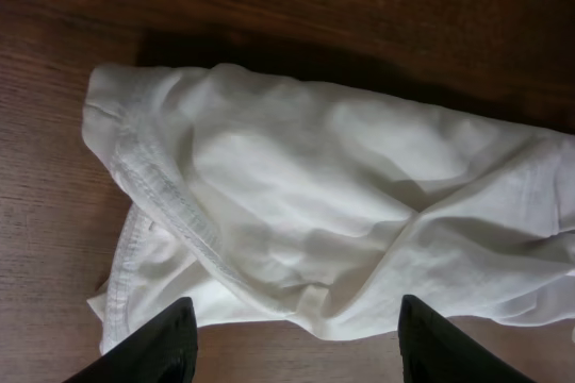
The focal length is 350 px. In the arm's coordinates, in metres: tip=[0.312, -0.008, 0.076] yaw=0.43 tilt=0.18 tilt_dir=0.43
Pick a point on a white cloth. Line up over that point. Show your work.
White cloth: at (333, 197)
Spot straight below the gripper: (273, 206)
Offset right in the picture: about 0.025 m
Offset up in the picture: about 0.005 m
Picture right, in the arm's axes = (cos(yaw), sin(yaw)) = (cos(0.43), sin(0.43)) = (0.909, 0.417)
Picture up, in the arm's axes = (-sin(yaw), cos(yaw)) = (-0.417, 0.909)
Move = offset right * picture right + offset up * picture up = 0.025 * (0.909, 0.417) + 0.005 * (-0.417, 0.909) = (0.021, 0.015) m
Target = tip + move = (0.312, -0.008) + (0.021, 0.015) = (0.333, 0.007) m
Length of the move = sqrt(0.021^2 + 0.015^2) = 0.026 m
Lined up to begin with (within 0.02 m)? 0.026 >= 0.02, so no
